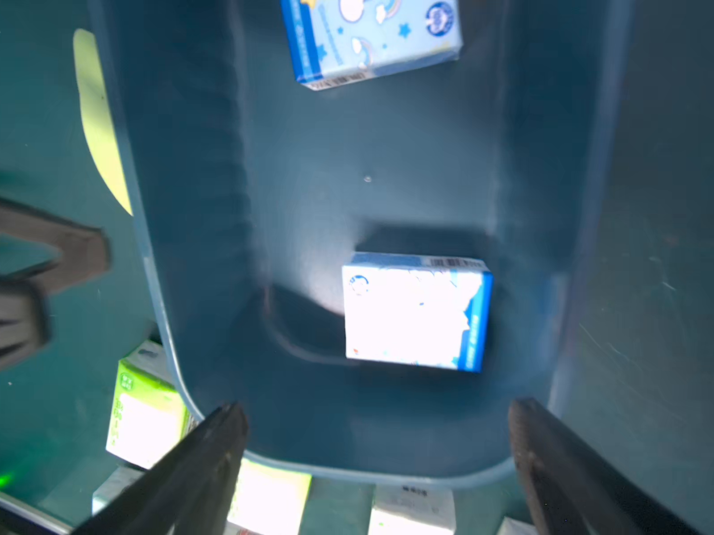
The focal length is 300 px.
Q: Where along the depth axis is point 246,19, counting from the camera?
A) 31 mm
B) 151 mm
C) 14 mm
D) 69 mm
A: B
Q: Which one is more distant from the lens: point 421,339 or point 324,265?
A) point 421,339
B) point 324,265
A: B
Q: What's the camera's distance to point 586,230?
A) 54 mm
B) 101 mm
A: B
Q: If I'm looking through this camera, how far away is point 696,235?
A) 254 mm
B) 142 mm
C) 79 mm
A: B
